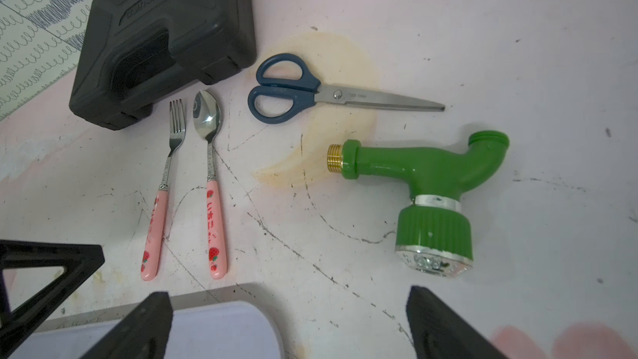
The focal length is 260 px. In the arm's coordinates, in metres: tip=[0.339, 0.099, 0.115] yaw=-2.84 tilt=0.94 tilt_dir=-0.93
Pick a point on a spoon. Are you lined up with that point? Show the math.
Spoon: pixel (206, 110)
Spot straight below the gripper: (347, 291)
Gap right in the image ≈ -0.131 m
Gap up in the image ≈ 0.158 m
Image right, in the arm's axes = (cos(yaw), sin(yaw)) = (cos(-2.84), sin(-2.84)) = (-0.955, -0.297)
Image up, in the arm's axes = (-sin(yaw), cos(yaw)) = (0.297, -0.955)
Move = gap right * image right + gap up * image up = -0.131 * (-0.955, -0.297) + 0.158 * (0.297, -0.955) = (0.172, -0.112) m
New position = tip + move = (0.339, 0.099) + (0.172, -0.112) = (0.511, -0.013) m
Length of the move = sqrt(0.172^2 + (-0.112)^2) = 0.205 m
Lined up (within 0.02 m)? 0.205 >= 0.02, so no
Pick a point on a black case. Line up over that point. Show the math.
Black case: pixel (170, 23)
Spot straight below the gripper: (347, 291)
Gap right in the image ≈ -0.144 m
Gap up in the image ≈ 0.227 m
Image right, in the arm's axes = (cos(yaw), sin(yaw)) = (cos(-2.84), sin(-2.84)) = (-0.955, -0.297)
Image up, in the arm's axes = (-sin(yaw), cos(yaw)) = (0.297, -0.955)
Move = gap right * image right + gap up * image up = -0.144 * (-0.955, -0.297) + 0.227 * (0.297, -0.955) = (0.205, -0.174) m
New position = tip + move = (0.339, 0.099) + (0.205, -0.174) = (0.544, -0.075) m
Length of the move = sqrt(0.205^2 + (-0.174)^2) = 0.269 m
Lined up to begin with (within 0.02 m)? 0.269 >= 0.02, so no
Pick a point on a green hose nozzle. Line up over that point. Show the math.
Green hose nozzle: pixel (439, 172)
Spot straight below the gripper: (347, 291)
Gap right in the image ≈ 0.065 m
Gap up in the image ≈ 0.062 m
Image right, in the arm's axes = (cos(yaw), sin(yaw)) = (cos(-2.84), sin(-2.84)) = (-0.955, -0.297)
Image up, in the arm's axes = (-sin(yaw), cos(yaw)) = (0.297, -0.955)
Move = gap right * image right + gap up * image up = 0.065 * (-0.955, -0.297) + 0.062 * (0.297, -0.955) = (-0.044, -0.079) m
New position = tip + move = (0.339, 0.099) + (-0.044, -0.079) = (0.295, 0.020) m
Length of the move = sqrt((-0.044)^2 + (-0.079)^2) = 0.090 m
Lined up to begin with (within 0.02 m)? 0.090 >= 0.02, so no
